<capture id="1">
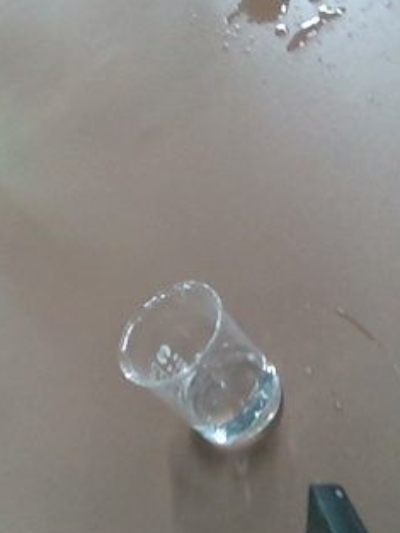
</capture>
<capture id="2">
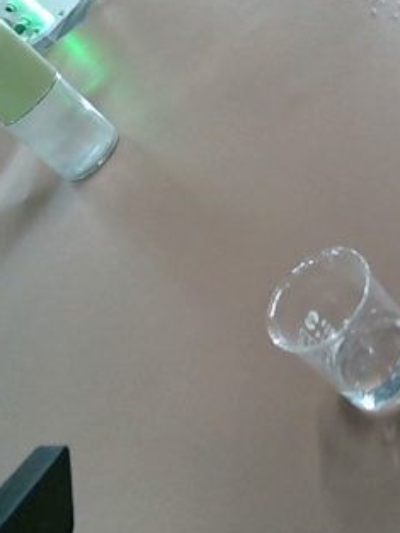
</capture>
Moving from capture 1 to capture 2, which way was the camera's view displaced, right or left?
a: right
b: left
b
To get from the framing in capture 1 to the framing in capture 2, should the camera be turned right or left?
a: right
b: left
b
